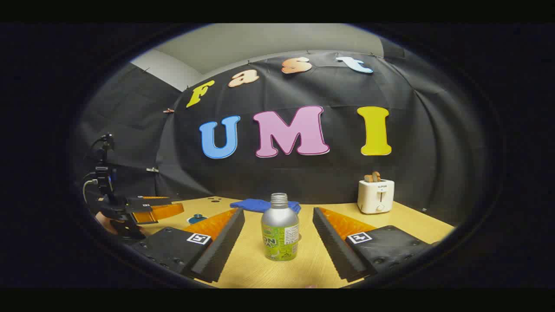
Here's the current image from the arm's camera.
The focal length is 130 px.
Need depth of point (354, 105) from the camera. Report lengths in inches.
Roughly 19.9 in from the viewpoint.
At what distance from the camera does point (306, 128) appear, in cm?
That's 59.6 cm.
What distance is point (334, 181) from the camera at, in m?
About 0.595 m from the camera.
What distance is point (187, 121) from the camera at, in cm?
Around 64.2 cm.
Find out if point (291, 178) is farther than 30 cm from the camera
Yes
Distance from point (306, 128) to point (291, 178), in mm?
289 mm or so.
